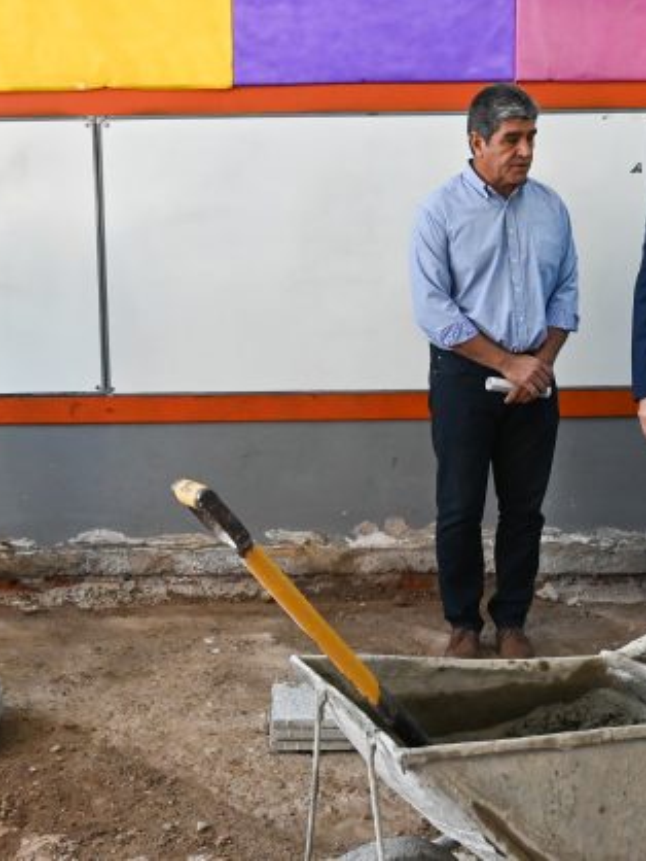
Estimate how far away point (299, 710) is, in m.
4.246
